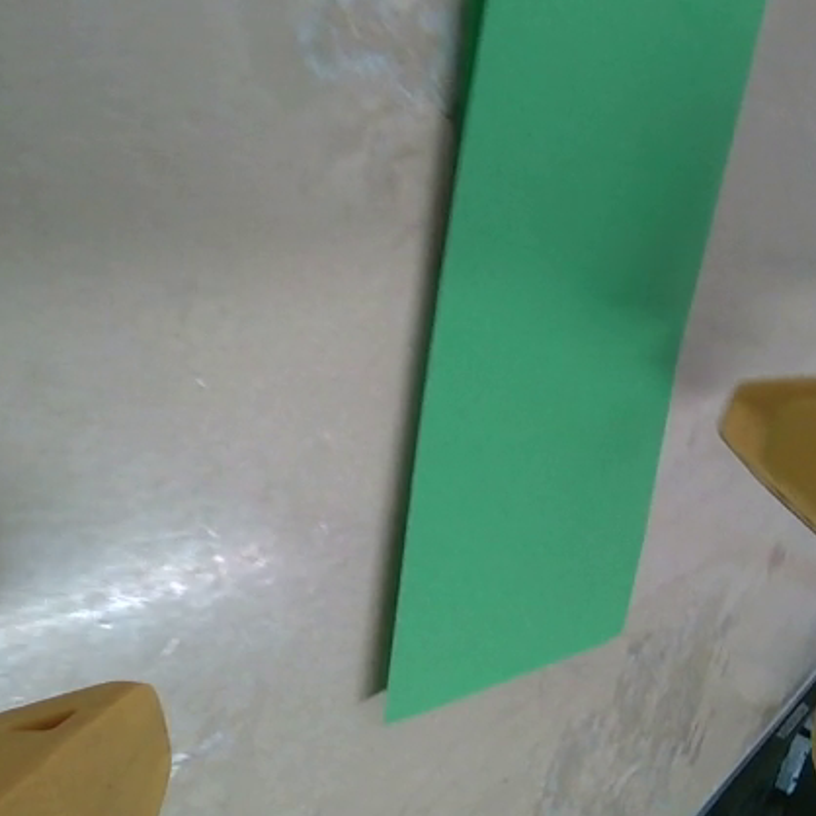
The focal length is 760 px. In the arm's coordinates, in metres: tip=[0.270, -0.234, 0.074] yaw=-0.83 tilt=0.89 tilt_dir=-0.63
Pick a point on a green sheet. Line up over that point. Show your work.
Green sheet: at (612, 71)
Going straight down, the gripper lands at: (218, 561)
Offset right in the image ≈ 0.109 m
Offset up in the image ≈ 0.088 m
Image right, in the arm's axes = (cos(yaw), sin(yaw)) = (cos(-0.83), sin(-0.83)) = (0.675, -0.738)
Image up, in the arm's axes = (-sin(yaw), cos(yaw)) = (0.738, 0.675)
Move = offset right * image right + offset up * image up = 0.109 * (0.675, -0.738) + 0.088 * (0.738, 0.675) = (0.139, -0.021) m
Goal = tip + move = (0.270, -0.234) + (0.139, -0.021) = (0.409, -0.255) m
Length of the move = sqrt(0.139^2 + (-0.021)^2) = 0.141 m
Lined up to begin with (within 0.02 m)? 0.141 >= 0.02, so no
